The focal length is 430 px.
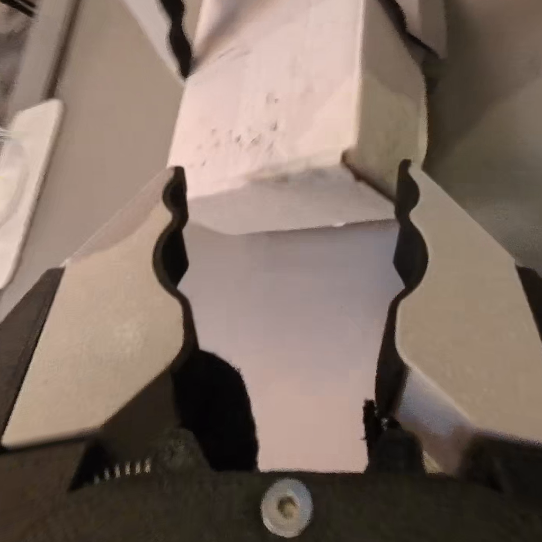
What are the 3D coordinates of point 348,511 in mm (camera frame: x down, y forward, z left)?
(26, 53, -9)

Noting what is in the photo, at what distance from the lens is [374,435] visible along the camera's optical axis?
0.604 feet

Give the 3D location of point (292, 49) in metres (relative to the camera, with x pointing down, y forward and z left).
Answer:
(-0.089, 0.157, -0.009)

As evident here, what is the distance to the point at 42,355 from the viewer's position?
7.6 centimetres

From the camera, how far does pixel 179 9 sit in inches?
7.12

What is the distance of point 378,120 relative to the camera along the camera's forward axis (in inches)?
5.46

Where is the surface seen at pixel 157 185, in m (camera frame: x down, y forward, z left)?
(-0.025, 0.117, 0.031)

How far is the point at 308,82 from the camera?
5.81 inches

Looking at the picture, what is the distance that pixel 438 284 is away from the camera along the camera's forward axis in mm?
85

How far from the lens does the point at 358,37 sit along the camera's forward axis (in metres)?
0.136

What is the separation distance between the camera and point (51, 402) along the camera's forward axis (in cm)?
7.0

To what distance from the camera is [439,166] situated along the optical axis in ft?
0.589
